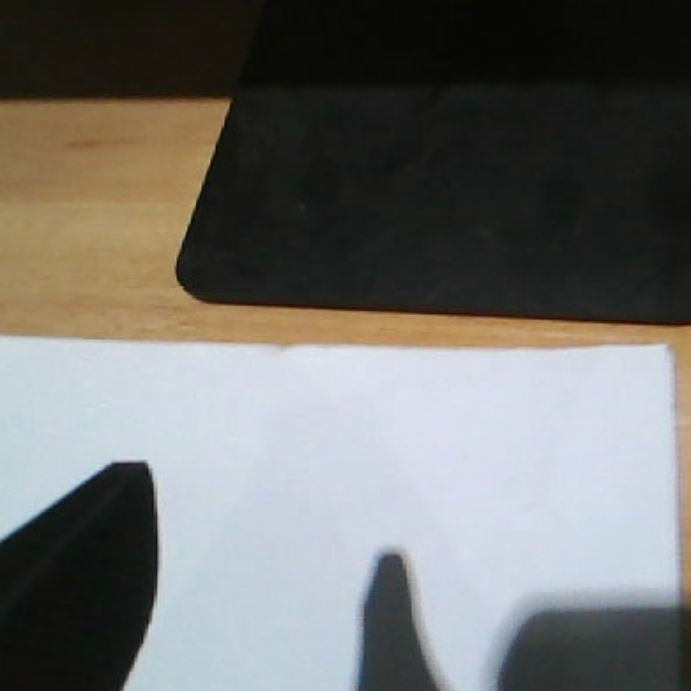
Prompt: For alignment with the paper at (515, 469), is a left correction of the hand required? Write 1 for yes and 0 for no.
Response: 0

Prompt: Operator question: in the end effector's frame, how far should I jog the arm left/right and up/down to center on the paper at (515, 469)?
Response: Move the gripper 0.019 meters to the right and 0.055 meters down.

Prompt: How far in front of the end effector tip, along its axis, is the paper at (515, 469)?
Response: It's 0.100 meters.

